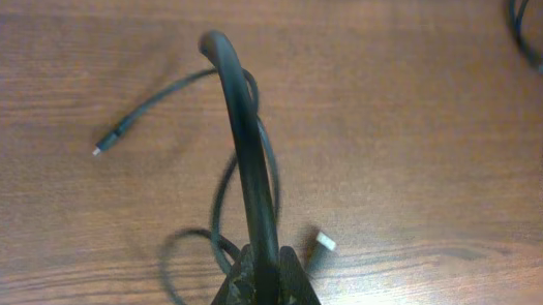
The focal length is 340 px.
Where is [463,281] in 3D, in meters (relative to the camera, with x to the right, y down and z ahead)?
(0.211, 0.142, 0.366)

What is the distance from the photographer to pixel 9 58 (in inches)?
11.95

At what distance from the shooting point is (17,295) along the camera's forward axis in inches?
10.96

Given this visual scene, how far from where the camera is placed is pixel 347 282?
1.110 feet

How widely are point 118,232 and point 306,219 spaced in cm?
17.6

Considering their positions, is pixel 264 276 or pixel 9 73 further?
pixel 9 73

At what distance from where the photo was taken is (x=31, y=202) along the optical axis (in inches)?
11.43

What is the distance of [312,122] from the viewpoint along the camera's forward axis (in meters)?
0.357

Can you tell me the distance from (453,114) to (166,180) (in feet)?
1.099

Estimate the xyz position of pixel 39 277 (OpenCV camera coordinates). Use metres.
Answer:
(-0.194, 0.105, 0.283)

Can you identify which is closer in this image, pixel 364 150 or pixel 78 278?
pixel 78 278

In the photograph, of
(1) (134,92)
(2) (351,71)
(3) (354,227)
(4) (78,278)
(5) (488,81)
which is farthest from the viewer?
(5) (488,81)

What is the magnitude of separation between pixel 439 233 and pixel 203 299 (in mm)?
258

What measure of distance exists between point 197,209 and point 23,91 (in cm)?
18.9

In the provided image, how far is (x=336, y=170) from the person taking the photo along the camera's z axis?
35.4 centimetres

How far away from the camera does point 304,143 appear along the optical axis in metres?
0.351

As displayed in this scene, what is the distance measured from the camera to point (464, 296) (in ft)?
1.194

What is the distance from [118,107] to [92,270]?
0.148 meters

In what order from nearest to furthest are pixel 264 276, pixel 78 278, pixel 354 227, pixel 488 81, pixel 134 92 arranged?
pixel 264 276, pixel 78 278, pixel 134 92, pixel 354 227, pixel 488 81

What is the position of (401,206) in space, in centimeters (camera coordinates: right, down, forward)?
(14.2, 5.8, 36.4)

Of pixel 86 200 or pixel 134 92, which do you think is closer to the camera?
pixel 86 200

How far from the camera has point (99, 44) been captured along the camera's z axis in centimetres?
32.2

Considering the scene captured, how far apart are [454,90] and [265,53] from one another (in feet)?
0.774
